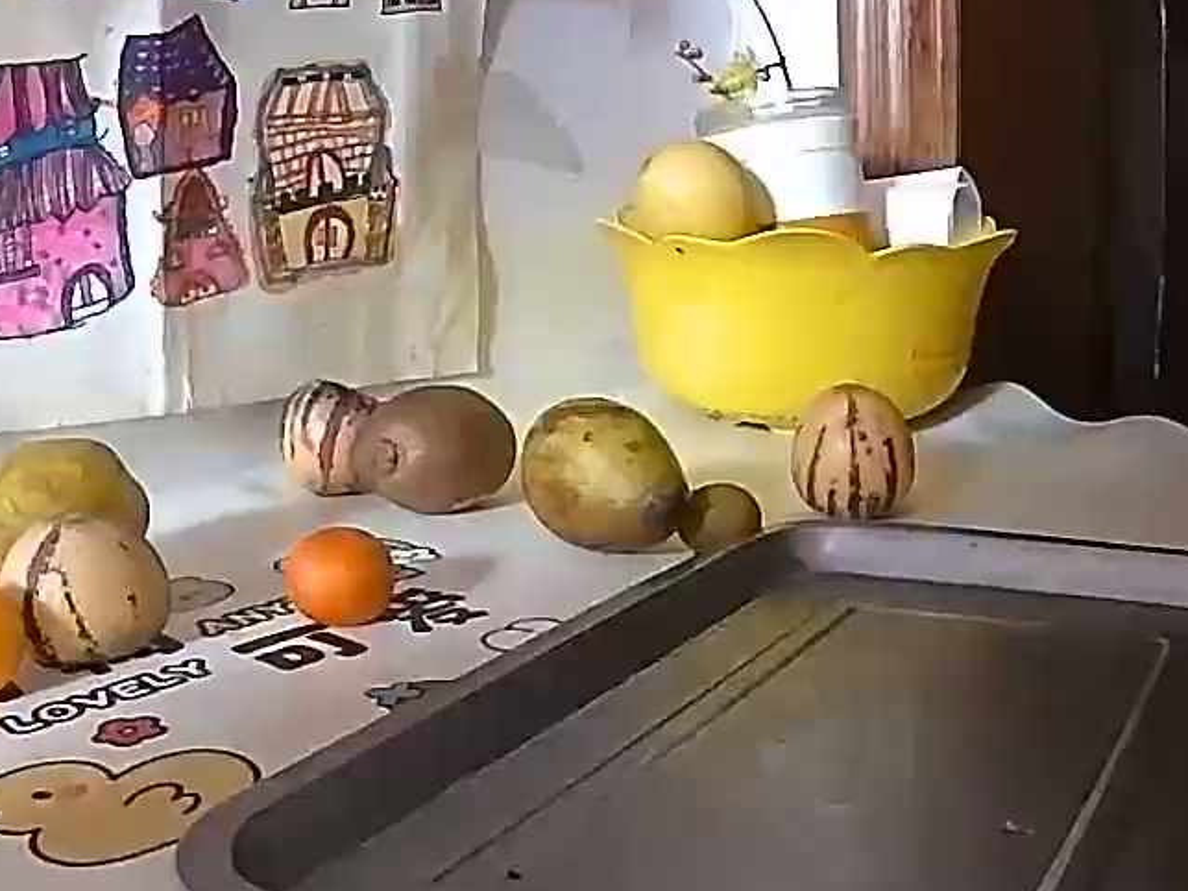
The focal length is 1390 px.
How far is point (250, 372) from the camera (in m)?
0.596
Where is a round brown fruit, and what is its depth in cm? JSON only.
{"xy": [852, 439], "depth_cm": 50.9}
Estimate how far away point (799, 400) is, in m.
0.641
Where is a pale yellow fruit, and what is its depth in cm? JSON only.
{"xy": [688, 189], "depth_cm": 60.0}
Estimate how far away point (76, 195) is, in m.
0.521
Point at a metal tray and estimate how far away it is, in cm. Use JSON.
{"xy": [751, 823], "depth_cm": 29.4}
